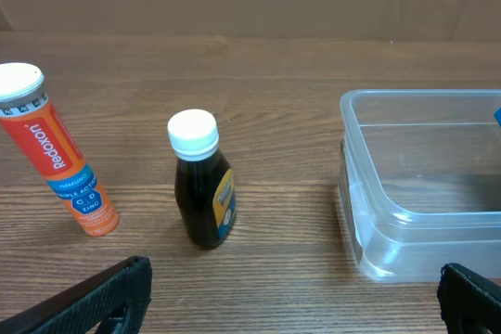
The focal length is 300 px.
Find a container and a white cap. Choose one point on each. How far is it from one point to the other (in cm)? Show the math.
Container: pixel (440, 199), depth ≈ 29.7 cm
White cap: pixel (191, 124), depth ≈ 18.5 cm
Difference in the image plane ≈ 21.6 cm
Depth difference = 29.7 - 18.5 = 11.2 cm
Total distance = √(difference in the image plane² + depth difference²) = √(21.6² + 11.2²) = 24.3 cm
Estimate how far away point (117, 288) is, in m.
0.08
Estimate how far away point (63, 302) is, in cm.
6.3
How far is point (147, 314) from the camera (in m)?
0.21
